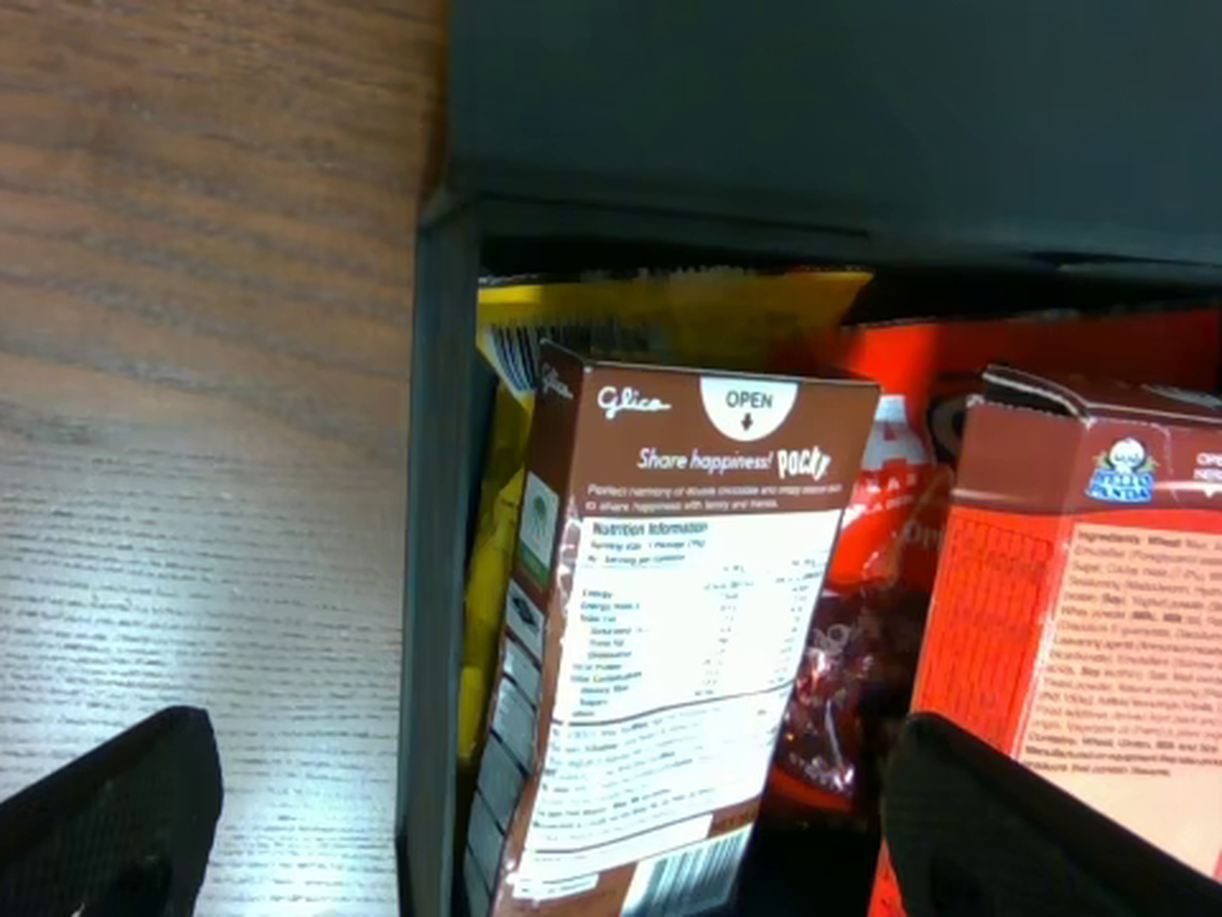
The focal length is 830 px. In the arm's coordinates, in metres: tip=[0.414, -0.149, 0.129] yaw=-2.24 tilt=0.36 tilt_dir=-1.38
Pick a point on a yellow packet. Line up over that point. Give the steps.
Yellow packet: at (681, 317)
Where the gripper would land: (422, 490)
Offset right in the image ~ 0.060 m
Offset up in the image ~ 0.048 m
Image right, in the arm's axes = (cos(yaw), sin(yaw)) = (cos(-2.24), sin(-2.24)) = (-0.620, -0.784)
Image up, in the arm's axes = (-sin(yaw), cos(yaw)) = (0.784, -0.620)
Move = offset right * image right + offset up * image up = 0.060 * (-0.620, -0.784) + 0.048 * (0.784, -0.620) = (0.000, -0.077) m
Target = tip + move = (0.414, -0.149) + (0.000, -0.077) = (0.414, -0.226) m
Length of the move = sqrt(0.000**2 + (-0.077)**2) = 0.077 m
Already lined up (within 0.02 m)? 0.077 >= 0.02, so no
